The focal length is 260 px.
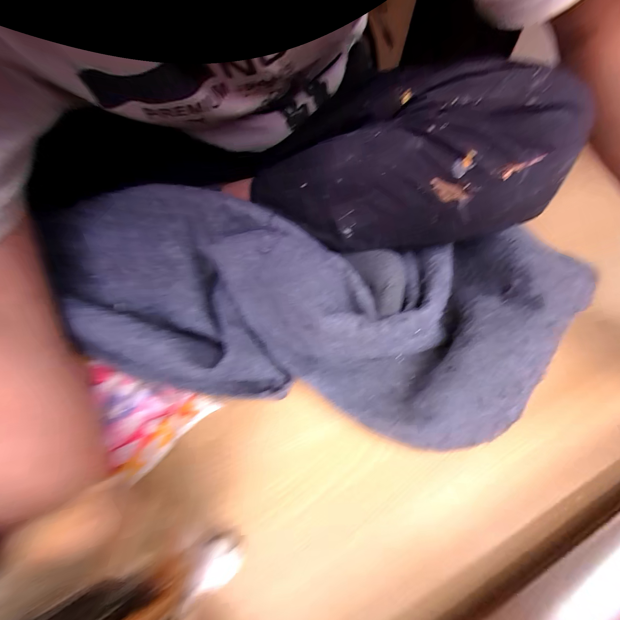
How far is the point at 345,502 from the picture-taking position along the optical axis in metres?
0.24

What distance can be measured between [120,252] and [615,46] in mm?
481

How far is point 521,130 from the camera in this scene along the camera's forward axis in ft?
0.64

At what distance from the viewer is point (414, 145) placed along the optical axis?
0.23 m

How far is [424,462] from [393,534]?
67mm

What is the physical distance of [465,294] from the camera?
1.052ft

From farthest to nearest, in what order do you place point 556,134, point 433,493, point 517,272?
point 517,272
point 433,493
point 556,134

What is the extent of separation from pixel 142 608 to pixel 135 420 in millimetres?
198

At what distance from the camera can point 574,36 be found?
246mm

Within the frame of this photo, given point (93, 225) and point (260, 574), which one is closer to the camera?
point (260, 574)

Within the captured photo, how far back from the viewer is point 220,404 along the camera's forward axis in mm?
287

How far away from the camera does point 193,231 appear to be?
291 millimetres

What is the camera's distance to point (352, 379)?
0.928ft

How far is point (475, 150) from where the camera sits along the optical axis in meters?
0.21

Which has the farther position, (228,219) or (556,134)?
(228,219)

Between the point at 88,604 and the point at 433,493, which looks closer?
the point at 88,604

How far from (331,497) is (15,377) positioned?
0.27 metres

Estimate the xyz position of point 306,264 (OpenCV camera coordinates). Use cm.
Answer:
(-0.3, -4.7, 26.6)

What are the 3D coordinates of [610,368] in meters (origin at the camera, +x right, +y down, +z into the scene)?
(0.360, 0.070, 0.311)

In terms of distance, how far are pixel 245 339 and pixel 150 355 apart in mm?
87

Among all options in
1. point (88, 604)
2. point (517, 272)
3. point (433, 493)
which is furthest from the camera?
point (517, 272)

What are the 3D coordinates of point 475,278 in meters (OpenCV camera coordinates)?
(0.210, -0.040, 0.330)

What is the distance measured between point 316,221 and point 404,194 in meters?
0.10
